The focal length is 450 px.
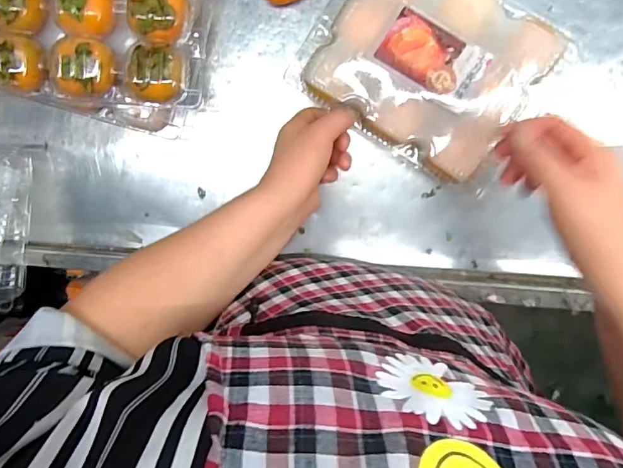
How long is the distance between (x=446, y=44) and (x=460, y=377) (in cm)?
29.6

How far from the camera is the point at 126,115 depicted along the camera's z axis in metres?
0.422

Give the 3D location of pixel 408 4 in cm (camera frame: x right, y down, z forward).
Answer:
(8.6, -20.6, 40.0)

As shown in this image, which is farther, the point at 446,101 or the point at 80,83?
the point at 446,101

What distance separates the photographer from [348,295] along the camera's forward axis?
376 mm

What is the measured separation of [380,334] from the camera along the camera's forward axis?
33.3cm

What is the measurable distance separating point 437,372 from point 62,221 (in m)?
0.463

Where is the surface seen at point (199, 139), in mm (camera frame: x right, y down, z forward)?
(-125, -105, 483)

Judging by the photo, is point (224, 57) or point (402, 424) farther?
point (224, 57)

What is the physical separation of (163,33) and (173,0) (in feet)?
0.095

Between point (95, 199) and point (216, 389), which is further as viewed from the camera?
point (95, 199)

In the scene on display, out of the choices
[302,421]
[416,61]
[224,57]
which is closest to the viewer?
[302,421]

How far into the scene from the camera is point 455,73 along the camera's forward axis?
41.5 centimetres

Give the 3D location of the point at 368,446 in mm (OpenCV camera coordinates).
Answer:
(21, 82, 194)

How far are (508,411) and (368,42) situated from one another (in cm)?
31.5

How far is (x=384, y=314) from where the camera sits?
0.359 meters

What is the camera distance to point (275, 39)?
0.456 m

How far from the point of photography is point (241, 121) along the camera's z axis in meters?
0.478

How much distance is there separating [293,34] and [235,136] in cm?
12.3

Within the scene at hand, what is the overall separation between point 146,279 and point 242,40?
0.276 meters

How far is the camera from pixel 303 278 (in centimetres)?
39.3

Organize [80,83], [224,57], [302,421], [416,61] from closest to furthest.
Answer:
[302,421] < [80,83] < [416,61] < [224,57]

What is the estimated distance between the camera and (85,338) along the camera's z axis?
0.954ft
